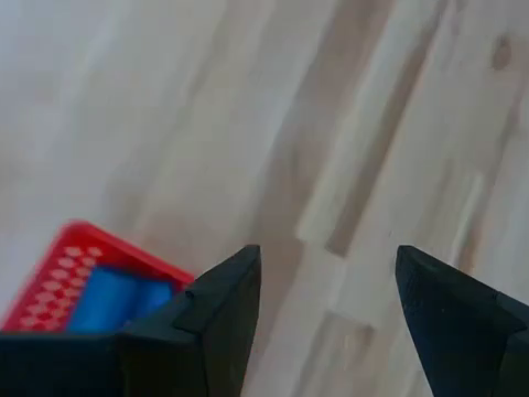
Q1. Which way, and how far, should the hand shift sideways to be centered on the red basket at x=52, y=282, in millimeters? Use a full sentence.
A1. Taken left-right from the claw, the red basket at x=52, y=282 is located 150 millimetres left.

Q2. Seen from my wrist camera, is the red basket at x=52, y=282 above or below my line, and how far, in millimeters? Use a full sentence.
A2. The up/down move of the end effector in its own frame that lines it up with the red basket at x=52, y=282 is 55 millimetres down.

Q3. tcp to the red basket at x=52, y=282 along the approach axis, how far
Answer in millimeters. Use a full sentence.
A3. In the pointing direction, the distance still to close between the jaws and the red basket at x=52, y=282 is 73 millimetres.

